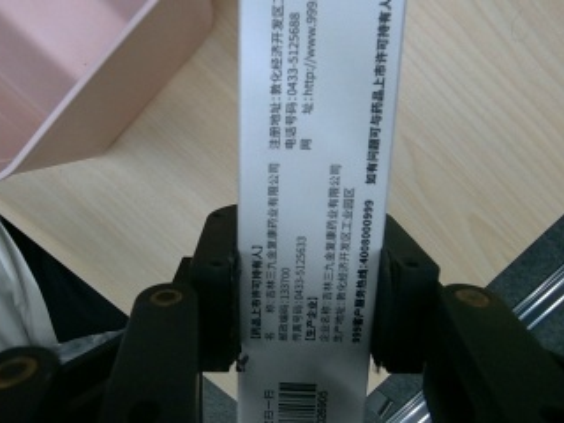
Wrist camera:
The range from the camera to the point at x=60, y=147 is 190 millimeters.
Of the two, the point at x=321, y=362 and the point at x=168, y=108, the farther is the point at x=168, y=108.
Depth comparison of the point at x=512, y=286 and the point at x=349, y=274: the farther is the point at x=512, y=286.
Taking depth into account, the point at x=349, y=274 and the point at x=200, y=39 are 233 millimeters apart.
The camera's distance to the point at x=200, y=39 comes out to 258 millimeters.
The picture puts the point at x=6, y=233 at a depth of 337 millimeters.
